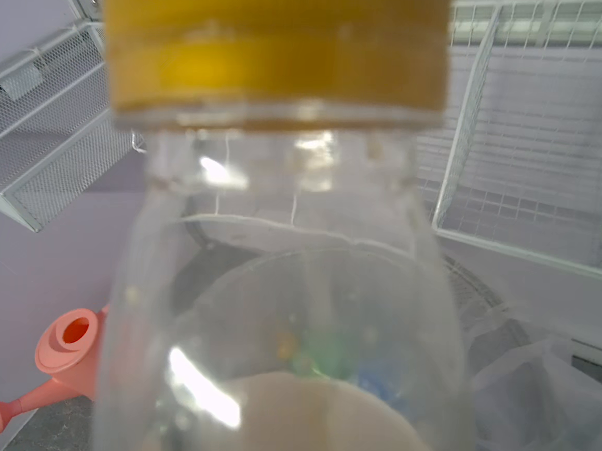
I need the actual distance from pixel [90, 137] to pixel [562, 88], not the on-screen one.
Options: 78.3 cm | 204.0 cm | 126.4 cm | 48.5 cm
48.5 cm
Please report the distance between the lens and pixel [10, 323].
Options: 83.5 cm | 52.5 cm
52.5 cm
Compute the norm of the vector from pixel [10, 323] to pixel [597, 191].
Options: 252.6 cm | 116.1 cm | 78.7 cm | 171.2 cm
78.7 cm
